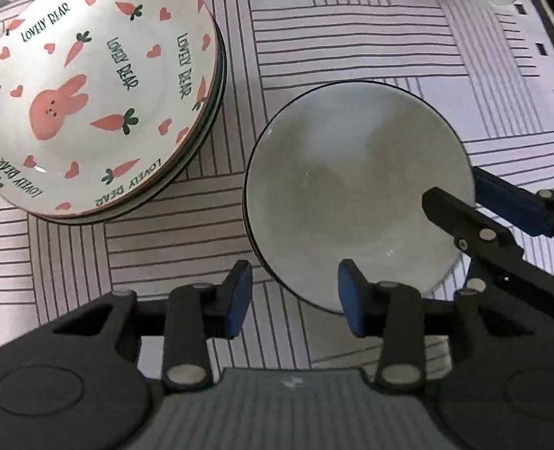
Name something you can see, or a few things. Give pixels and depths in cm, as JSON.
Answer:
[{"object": "grey bowl", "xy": [356, 195], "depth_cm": 17.7}]

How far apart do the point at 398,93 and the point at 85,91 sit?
21.2 centimetres

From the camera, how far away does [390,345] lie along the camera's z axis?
0.235 feet

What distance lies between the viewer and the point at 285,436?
5.0cm

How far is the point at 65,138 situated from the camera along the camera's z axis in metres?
0.222

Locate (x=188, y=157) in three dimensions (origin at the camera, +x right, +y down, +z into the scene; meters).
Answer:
(-0.053, -0.040, 0.213)

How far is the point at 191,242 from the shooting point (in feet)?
0.794

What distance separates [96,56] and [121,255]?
5.86 inches

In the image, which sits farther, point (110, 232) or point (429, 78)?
point (429, 78)

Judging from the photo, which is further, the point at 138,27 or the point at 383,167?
the point at 138,27

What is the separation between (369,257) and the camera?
17.3 cm

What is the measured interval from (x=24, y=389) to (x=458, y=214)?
0.163 m

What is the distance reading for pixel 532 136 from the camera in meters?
0.268

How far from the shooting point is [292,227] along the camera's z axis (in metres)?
0.179

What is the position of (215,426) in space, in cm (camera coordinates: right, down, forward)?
(-1.0, 3.3, 5.2)

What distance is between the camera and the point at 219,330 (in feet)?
0.330

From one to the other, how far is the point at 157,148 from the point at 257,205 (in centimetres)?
8.4

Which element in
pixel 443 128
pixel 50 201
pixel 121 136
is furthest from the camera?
pixel 121 136
